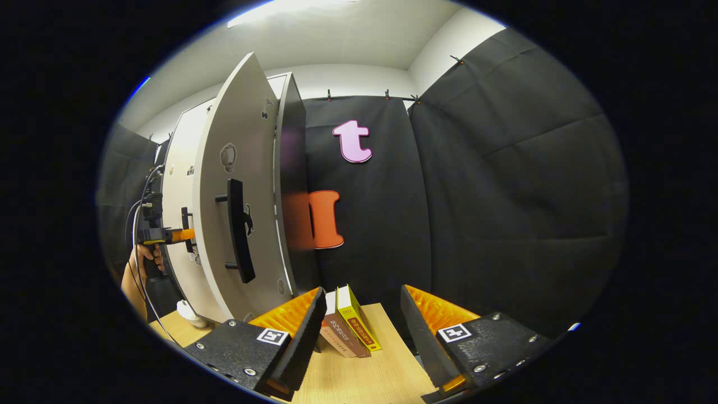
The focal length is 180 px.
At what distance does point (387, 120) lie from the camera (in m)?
0.966

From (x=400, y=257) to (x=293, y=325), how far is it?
2.759ft

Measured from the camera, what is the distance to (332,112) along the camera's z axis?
0.932m

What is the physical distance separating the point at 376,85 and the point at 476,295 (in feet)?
6.900

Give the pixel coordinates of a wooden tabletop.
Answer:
[381,371]

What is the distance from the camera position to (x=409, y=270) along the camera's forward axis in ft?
2.789

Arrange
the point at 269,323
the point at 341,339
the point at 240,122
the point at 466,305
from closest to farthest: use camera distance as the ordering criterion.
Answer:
the point at 269,323 → the point at 240,122 → the point at 341,339 → the point at 466,305

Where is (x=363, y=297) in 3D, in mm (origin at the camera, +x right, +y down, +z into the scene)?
(17, 538, 827)

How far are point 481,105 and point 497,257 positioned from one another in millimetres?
698

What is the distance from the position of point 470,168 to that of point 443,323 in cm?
76.8

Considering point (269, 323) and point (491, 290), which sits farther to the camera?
point (491, 290)

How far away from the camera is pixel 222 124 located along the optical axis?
171 mm

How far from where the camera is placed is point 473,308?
0.573 m

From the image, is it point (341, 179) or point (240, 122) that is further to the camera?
point (341, 179)

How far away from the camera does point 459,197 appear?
2.410 ft

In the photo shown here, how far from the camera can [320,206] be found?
84.0 cm

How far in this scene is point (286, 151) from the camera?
461mm

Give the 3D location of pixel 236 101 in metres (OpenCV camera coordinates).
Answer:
(-0.208, -0.200, 0.195)
